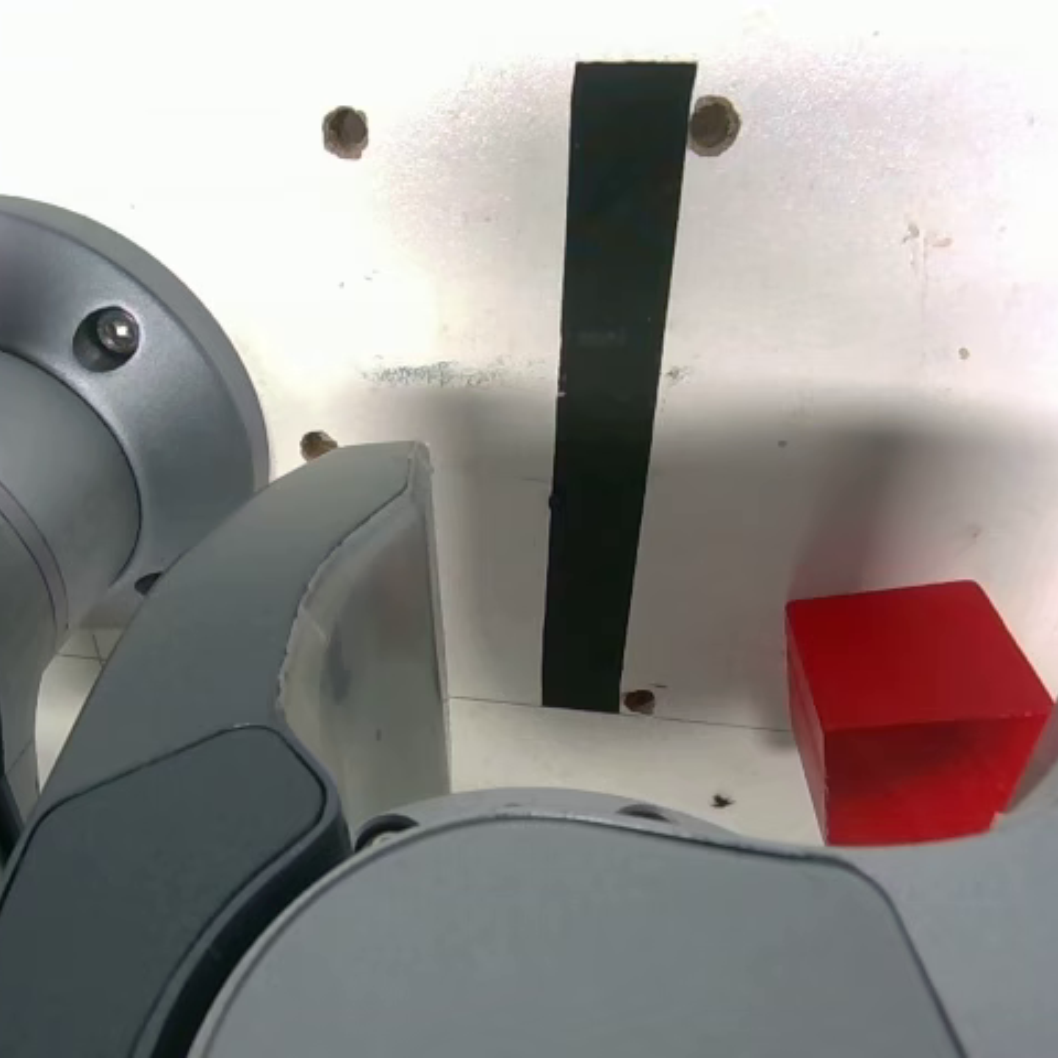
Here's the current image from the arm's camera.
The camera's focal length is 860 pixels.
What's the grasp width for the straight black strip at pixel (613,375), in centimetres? 2.0 cm.
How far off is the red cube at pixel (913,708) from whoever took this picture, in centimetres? 16.4 cm.
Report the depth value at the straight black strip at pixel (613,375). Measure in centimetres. 17.3 cm.
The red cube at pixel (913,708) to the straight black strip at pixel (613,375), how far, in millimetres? 86 mm.
